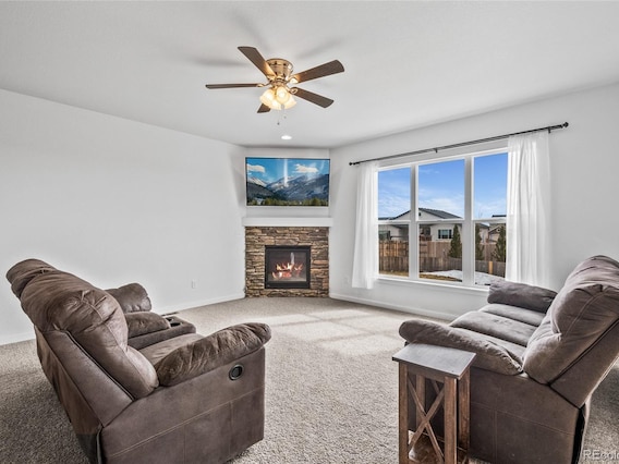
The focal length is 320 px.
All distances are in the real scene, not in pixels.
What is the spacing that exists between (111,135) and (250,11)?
294cm

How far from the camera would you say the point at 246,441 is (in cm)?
169

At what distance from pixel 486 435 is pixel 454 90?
3050 millimetres

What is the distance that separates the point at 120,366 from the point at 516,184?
13.4ft

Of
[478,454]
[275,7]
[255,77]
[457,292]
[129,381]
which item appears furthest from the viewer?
[457,292]

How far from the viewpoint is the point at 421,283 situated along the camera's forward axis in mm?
4613

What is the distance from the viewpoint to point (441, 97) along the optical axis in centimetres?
350

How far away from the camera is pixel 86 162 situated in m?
3.92

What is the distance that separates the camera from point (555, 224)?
11.6 feet

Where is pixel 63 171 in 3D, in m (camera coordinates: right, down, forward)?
(-2.87, -0.70, 3.74)

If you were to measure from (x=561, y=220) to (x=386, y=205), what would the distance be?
88.1 inches

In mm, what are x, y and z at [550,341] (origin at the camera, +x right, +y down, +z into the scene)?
(1109, 504, 1507)

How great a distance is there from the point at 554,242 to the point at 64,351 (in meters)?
4.25

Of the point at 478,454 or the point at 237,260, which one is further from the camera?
the point at 237,260

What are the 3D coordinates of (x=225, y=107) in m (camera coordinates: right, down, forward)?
(-1.00, -1.47, 3.80)

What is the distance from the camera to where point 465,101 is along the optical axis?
3.63 m

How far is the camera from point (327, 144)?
540 centimetres

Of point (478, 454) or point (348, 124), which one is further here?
point (348, 124)

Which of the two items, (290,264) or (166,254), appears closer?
(166,254)

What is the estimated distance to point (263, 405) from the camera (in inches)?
69.6

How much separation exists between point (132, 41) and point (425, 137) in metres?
3.63

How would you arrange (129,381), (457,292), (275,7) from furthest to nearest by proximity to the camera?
(457,292)
(275,7)
(129,381)

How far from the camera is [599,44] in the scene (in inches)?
99.5
